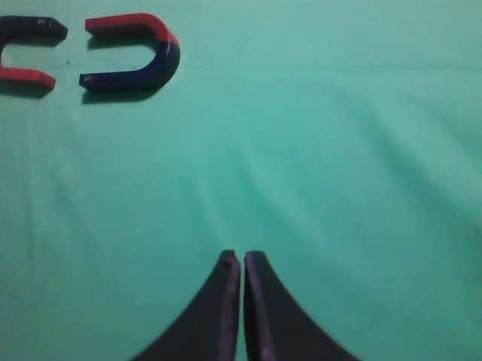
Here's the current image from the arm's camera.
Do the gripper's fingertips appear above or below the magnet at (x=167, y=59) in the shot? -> Below.
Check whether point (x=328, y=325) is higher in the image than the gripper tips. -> No.
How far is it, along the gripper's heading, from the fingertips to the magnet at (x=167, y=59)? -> 21.7cm.
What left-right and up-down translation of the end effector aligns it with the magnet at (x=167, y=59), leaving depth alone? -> Left 5.5cm; up 2.8cm.
